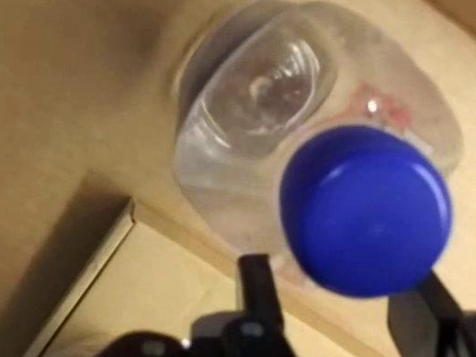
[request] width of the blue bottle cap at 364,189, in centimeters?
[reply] About 3.2 centimeters, judging by the image.
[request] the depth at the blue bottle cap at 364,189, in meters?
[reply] Roughly 0.118 meters from the viewpoint.
